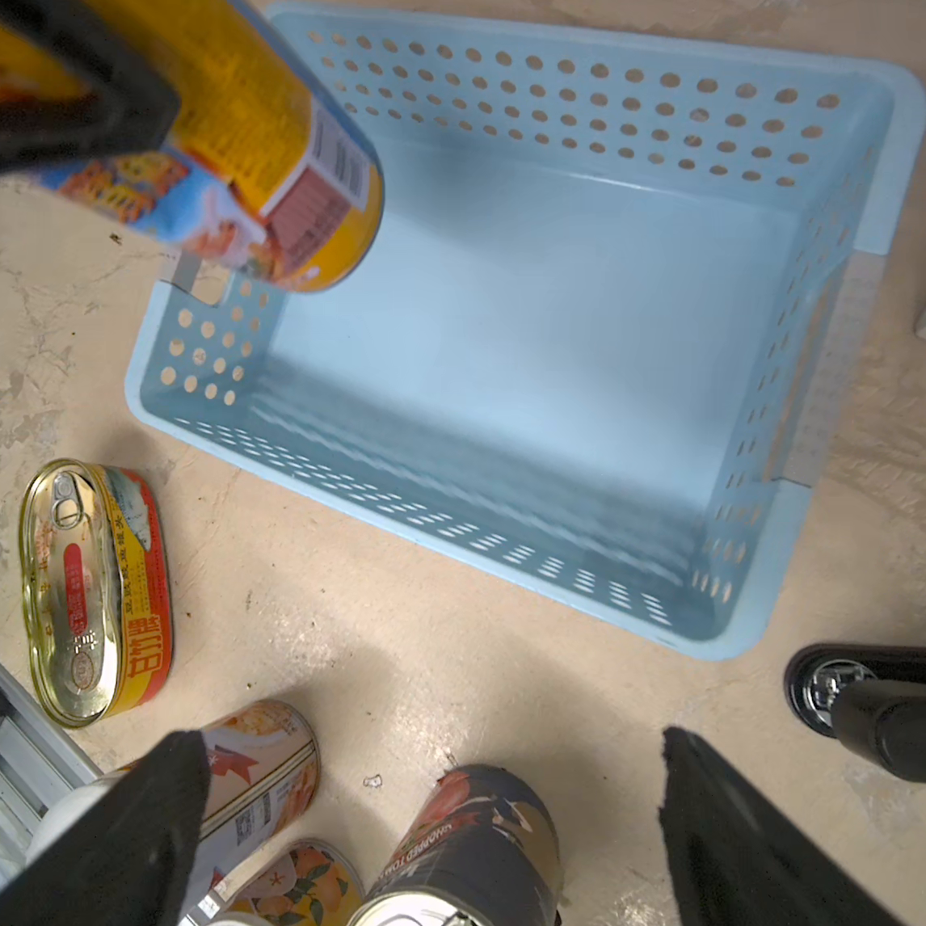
Input: The dark can at 465,890 — how much sideways and how much up or down to line up?
1: right: 1 cm; down: 12 cm
2: right: 1 cm; up: 12 cm
Output: 1
Input: Determine the left-right offset of the basket at 556,394 from the fingertips.
1: left: 7 cm
2: right: 7 cm
Output: 2
Input: Would the gripper still be short of the dark can at 465,890 after advancing 8.4 cm in the direction it points?
1: No
2: Yes
Output: 1
Input: Along the approach direction, how far is the basket at 556,394 past the fingertips?
1: 46 cm
2: 22 cm
Output: 2
